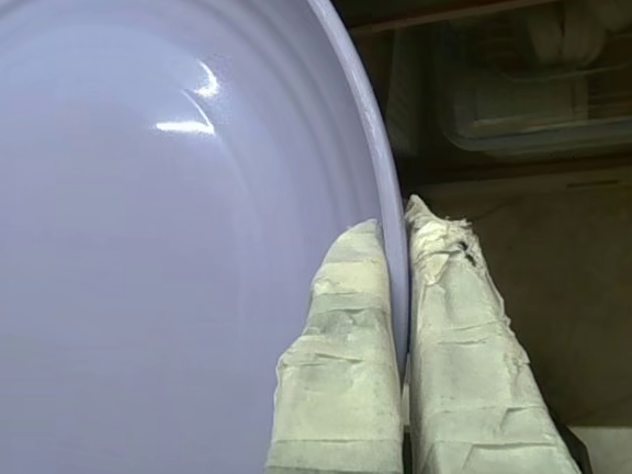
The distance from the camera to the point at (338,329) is 10.1 centimeters.
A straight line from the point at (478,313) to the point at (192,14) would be 9.7 centimeters long.
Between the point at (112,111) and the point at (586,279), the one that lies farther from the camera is the point at (586,279).
